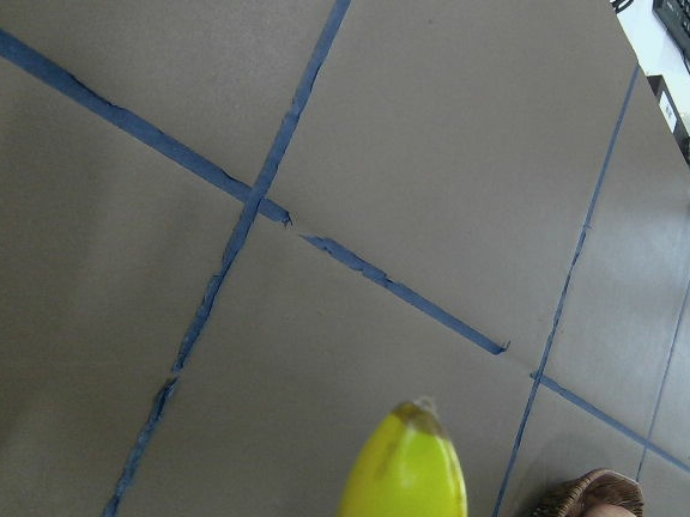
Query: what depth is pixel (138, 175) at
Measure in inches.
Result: 10.9 in.
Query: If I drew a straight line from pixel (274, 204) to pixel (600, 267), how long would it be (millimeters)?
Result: 472 mm.
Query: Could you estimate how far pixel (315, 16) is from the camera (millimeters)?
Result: 336 mm.
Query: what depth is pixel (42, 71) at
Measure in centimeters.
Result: 24.3 cm.
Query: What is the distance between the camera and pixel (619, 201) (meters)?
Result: 0.669 m.
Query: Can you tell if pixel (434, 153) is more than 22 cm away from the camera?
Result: Yes.
